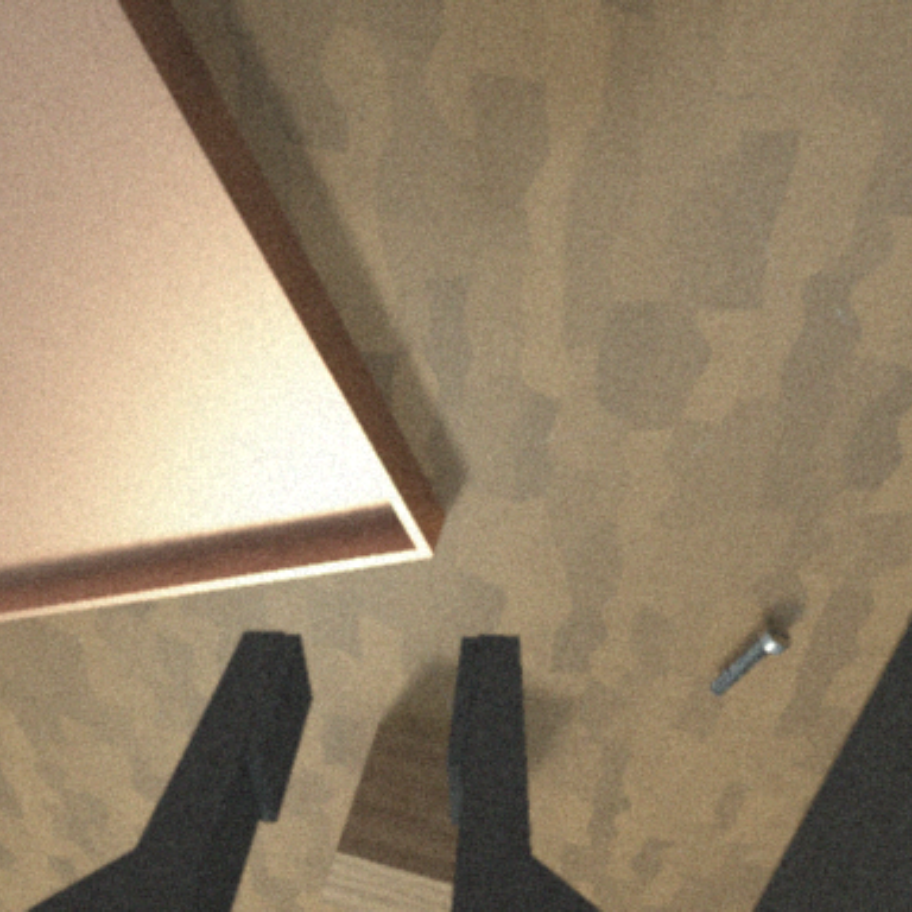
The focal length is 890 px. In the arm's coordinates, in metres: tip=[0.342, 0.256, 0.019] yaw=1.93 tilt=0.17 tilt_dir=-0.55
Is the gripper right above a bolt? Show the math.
Bolt: pixel (744, 663)
Spot straight below the gripper: (496, 345)
Error right in the picture ≈ 0.058 m
Error up in the picture ≈ -0.078 m
Picture right, in the arm's axes = (cos(yaw), sin(yaw)) = (cos(1.93), sin(1.93)) = (-0.352, 0.936)
Picture up, in the arm's axes = (-sin(yaw), cos(yaw)) = (-0.936, -0.352)
Move = error right × picture right + error up × picture up = 0.058 × (-0.352, 0.936) + (-0.078) × (-0.936, -0.352) = (0.053, 0.082) m
Goal = tip + move = (0.342, 0.256) + (0.053, 0.082) = (0.395, 0.338) m
Distance to move = √(0.053² + 0.082²) = 0.098 m
Lined up (within 0.02 m)? 0.098 ≥ 0.02, so no
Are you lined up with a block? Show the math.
Block: pixel (397, 832)
Spot straight below the gripper: (496, 345)
Error right in the picture ≈ -0.025 m
Error up in the picture ≈ -0.135 m
Picture right, in the arm's axes = (cos(yaw), sin(yaw)) = (cos(1.93), sin(1.93)) = (-0.352, 0.936)
Picture up, in the arm's axes = (-sin(yaw), cos(yaw)) = (-0.936, -0.352)
Move = error right × picture right + error up × picture up = -0.025 × (-0.352, 0.936) + (-0.135) × (-0.936, -0.352) = (0.135, 0.024) m
Goal = tip + move = (0.342, 0.256) + (0.135, 0.024) = (0.477, 0.280) m
Distance to move = √(0.135² + 0.024²) = 0.137 m
Lined up (within 0.02 m)? 0.137 ≥ 0.02, so no
